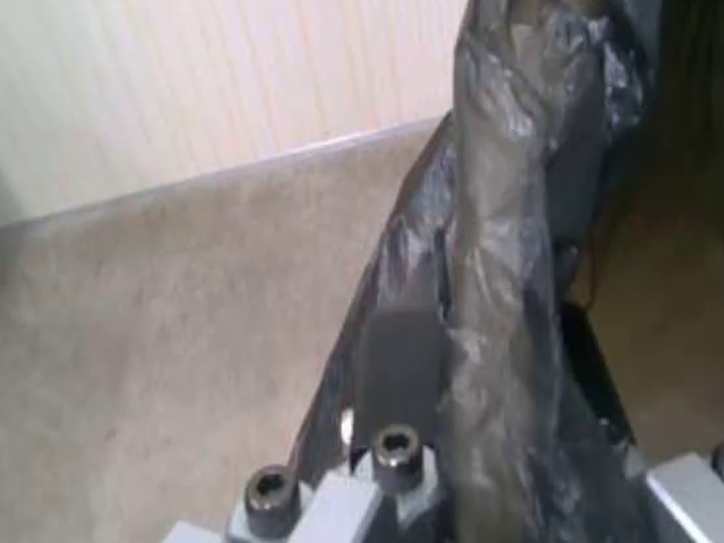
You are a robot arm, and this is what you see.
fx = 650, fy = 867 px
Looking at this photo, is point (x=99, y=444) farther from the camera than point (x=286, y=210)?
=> No
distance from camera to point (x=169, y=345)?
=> ~75.1 centimetres
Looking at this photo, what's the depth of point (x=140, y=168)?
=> ~90.5 centimetres
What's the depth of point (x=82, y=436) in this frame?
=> ~69.6 centimetres
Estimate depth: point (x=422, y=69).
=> ~84.3 centimetres
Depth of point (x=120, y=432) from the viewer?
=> ~68.9 centimetres
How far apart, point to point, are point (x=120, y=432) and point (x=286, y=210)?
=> ~28.8 centimetres
